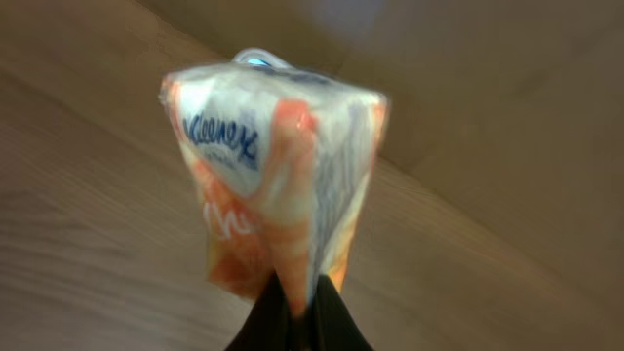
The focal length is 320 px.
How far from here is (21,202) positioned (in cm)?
30.6

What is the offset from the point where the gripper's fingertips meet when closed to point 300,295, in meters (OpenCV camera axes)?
(-0.002, -0.006, -0.019)

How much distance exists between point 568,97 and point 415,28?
0.461 feet

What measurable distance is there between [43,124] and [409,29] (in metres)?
0.388

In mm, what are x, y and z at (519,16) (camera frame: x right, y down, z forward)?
(157, -118, 234)

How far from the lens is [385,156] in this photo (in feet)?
1.416

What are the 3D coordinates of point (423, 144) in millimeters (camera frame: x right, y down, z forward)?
(142, -36, 391)

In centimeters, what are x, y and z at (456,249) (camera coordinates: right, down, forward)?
(19.0, 9.7, 40.6)

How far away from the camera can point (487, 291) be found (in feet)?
1.294

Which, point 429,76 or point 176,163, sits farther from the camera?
point 176,163

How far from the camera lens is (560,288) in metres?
0.423

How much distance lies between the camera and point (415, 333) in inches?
13.91

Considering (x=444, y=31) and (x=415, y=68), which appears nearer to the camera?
(x=444, y=31)

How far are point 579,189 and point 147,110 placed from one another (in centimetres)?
48.8

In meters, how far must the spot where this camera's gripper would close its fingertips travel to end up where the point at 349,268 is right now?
0.282

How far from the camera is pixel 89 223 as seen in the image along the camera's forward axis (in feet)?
1.028

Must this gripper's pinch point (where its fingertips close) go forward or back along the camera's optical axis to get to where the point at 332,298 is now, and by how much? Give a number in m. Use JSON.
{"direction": "back", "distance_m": 0.019}

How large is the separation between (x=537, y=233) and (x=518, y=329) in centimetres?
12.6

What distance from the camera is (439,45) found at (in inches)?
11.13

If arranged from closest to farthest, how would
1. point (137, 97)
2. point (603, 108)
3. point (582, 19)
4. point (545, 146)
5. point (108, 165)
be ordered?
point (582, 19) → point (603, 108) → point (545, 146) → point (108, 165) → point (137, 97)

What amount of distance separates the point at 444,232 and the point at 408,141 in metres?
0.128

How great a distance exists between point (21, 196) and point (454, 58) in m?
0.434

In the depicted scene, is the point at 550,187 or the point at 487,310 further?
the point at 487,310

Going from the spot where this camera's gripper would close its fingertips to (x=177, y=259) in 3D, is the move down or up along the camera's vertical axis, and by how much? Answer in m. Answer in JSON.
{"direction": "down", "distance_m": 0.053}

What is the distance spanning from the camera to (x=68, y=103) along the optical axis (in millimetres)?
352

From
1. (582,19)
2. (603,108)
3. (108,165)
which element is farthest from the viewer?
(108,165)

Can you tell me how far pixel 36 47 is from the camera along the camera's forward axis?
14.43 inches
